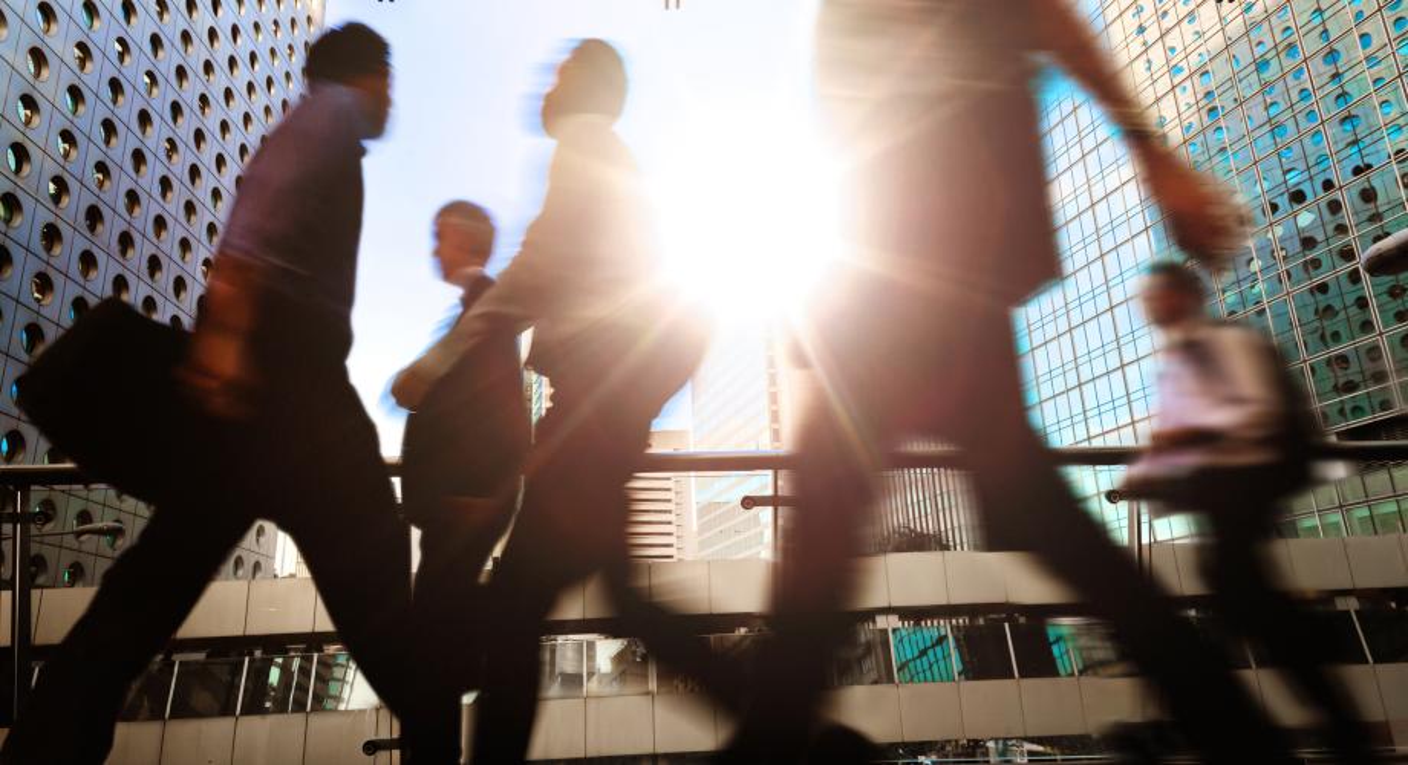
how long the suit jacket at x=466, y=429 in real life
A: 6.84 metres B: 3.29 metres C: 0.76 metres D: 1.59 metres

C

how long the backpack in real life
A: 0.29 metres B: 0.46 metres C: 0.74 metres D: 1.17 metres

B

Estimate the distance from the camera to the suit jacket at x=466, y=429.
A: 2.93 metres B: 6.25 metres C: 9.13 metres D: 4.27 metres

A

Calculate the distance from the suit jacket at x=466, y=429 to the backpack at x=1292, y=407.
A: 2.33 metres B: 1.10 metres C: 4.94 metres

A

